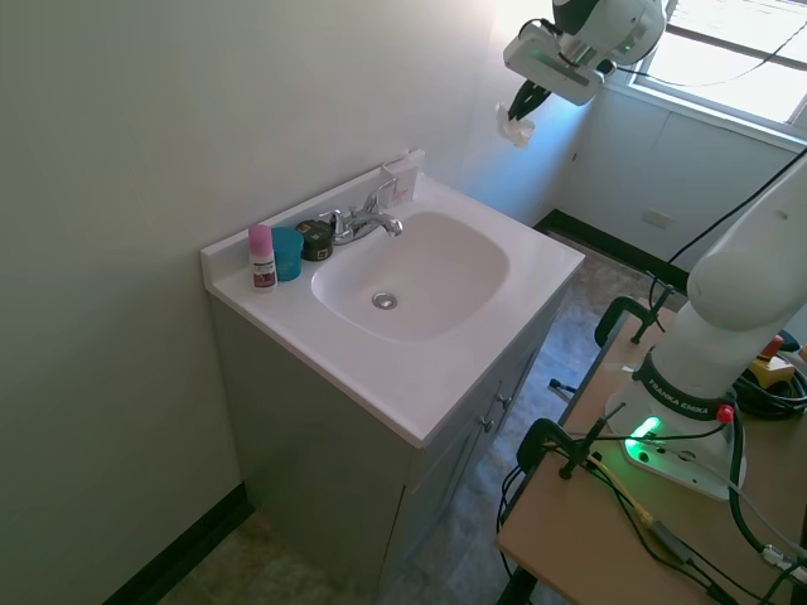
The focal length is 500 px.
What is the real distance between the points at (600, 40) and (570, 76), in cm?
18.0
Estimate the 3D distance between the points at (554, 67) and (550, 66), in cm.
0.8
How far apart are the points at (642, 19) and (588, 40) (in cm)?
8.0
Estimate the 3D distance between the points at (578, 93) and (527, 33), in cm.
16.5
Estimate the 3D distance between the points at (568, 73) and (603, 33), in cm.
18.6
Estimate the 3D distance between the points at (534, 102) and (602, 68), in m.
0.137
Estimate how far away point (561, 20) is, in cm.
74.9
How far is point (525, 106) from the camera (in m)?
1.003
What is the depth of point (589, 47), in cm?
78.4
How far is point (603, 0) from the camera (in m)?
0.703
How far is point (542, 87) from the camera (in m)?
0.960
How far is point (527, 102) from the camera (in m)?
0.996
